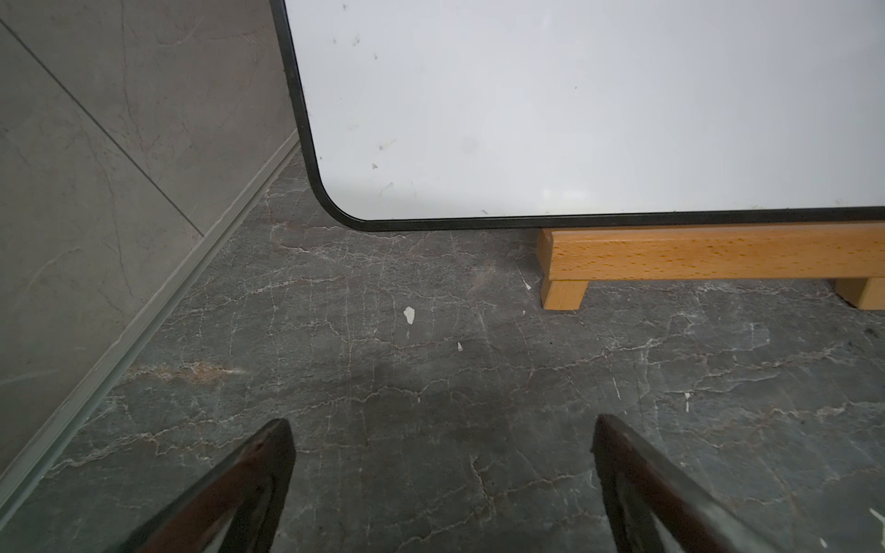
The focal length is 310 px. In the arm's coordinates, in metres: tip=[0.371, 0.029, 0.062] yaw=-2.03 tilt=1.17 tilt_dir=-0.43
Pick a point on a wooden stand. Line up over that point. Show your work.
Wooden stand: at (709, 251)
Going straight down, the gripper lands at: (450, 469)
Error right in the image ≈ 0.107 m
Error up in the image ≈ 0.059 m
Image right, in the arm's axes = (cos(yaw), sin(yaw)) = (cos(-2.03), sin(-2.03)) = (-0.443, -0.896)
Image up, in the arm's axes = (-sin(yaw), cos(yaw)) = (0.896, -0.443)
Move = error right * image right + error up * image up = 0.107 * (-0.443, -0.896) + 0.059 * (0.896, -0.443) = (0.005, -0.122) m
New position = tip + move = (0.371, 0.029) + (0.005, -0.122) = (0.376, -0.093) m
Distance to move = sqrt(0.005^2 + (-0.122)^2) = 0.122 m
Lined up already (within 0.02 m)? 0.122 >= 0.02, so no
